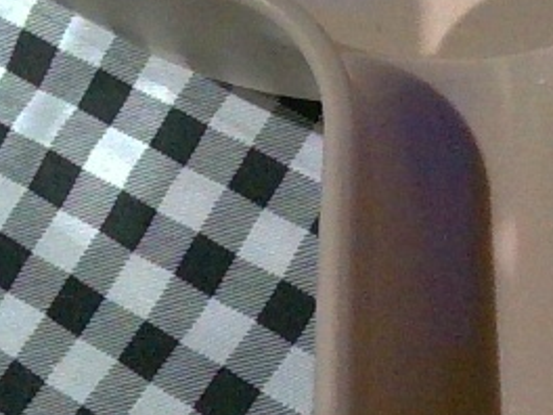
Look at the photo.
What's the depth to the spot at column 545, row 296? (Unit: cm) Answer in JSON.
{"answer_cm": 8.4}
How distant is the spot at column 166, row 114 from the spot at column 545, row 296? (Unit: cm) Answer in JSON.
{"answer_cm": 11.3}
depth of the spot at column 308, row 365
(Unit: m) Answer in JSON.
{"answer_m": 0.157}
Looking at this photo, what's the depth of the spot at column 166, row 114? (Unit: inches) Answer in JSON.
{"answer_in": 7.1}
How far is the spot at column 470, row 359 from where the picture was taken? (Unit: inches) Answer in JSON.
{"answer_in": 3.4}
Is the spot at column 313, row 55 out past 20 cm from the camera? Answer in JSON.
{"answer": false}
